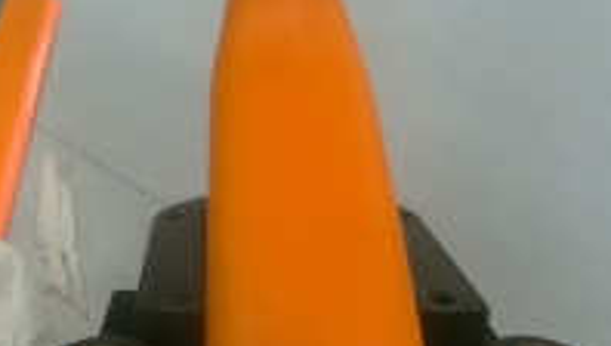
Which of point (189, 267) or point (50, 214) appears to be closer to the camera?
point (189, 267)

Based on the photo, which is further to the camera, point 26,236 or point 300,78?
point 26,236

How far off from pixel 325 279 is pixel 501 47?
0.447 feet

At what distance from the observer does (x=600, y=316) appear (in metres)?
0.15

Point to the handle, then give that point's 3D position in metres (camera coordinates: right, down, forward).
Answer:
(310, 230), at (0.000, 0.007, 0.081)

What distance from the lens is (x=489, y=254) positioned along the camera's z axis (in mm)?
159

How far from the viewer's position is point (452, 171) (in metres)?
0.17

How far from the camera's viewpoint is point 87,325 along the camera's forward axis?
0.491ft

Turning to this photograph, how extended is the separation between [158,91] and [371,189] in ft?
0.39

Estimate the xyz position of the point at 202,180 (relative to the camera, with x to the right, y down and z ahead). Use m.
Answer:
(-0.027, 0.002, 0.173)

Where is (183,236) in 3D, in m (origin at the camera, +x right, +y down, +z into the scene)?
(-0.018, 0.009, 0.096)

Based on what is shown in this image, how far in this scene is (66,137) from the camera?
18.3 centimetres

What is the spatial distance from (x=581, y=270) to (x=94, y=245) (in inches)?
4.48

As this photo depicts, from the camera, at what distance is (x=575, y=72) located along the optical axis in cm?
18.8

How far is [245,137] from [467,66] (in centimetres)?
11.7

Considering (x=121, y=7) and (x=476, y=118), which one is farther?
(x=121, y=7)

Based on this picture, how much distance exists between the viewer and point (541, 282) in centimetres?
15.4

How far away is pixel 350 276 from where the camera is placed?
7.7 cm
